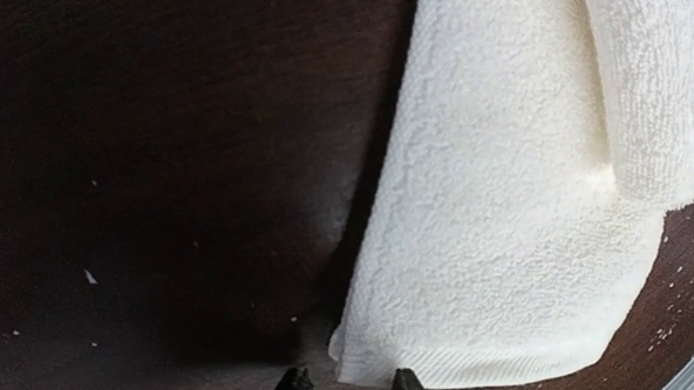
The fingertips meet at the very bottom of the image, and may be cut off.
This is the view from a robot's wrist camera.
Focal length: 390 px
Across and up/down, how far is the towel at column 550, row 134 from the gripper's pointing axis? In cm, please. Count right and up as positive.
[5.5, 5.9]
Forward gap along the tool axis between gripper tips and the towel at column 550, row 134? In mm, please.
32
